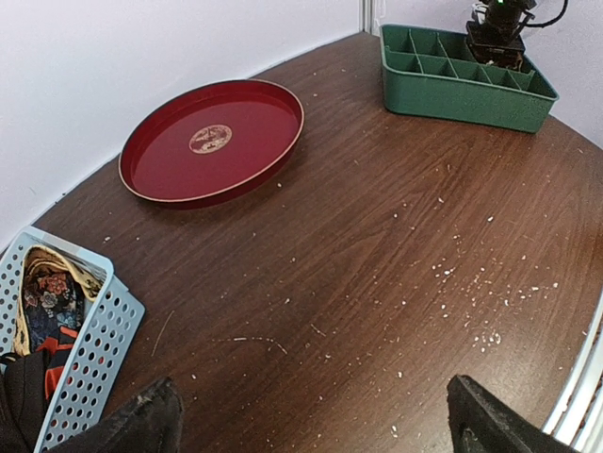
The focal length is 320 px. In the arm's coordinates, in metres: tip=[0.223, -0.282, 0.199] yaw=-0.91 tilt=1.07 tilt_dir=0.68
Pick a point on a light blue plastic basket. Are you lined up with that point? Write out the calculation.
Light blue plastic basket: at (94, 350)
Going straight down, the gripper lands at: (326, 423)
Offset right in the image ≈ -0.211 m
Offset up in the image ≈ 0.038 m
Image right, in the arm's axes = (cos(yaw), sin(yaw)) = (cos(-0.91), sin(-0.91)) = (0.614, -0.790)
Image up, in the arm's axes = (-sin(yaw), cos(yaw)) = (0.790, 0.614)
Move = offset right × image right + offset up × image up = -0.211 × (0.614, -0.790) + 0.038 × (0.790, 0.614) = (-0.100, 0.190) m
Goal = tip + move = (0.223, -0.282) + (-0.100, 0.190) = (0.123, -0.092) m
Length of the move = √((-0.100)² + 0.190²) = 0.215 m
Lined up (within 0.02 m)? 0.215 ≥ 0.02, so no
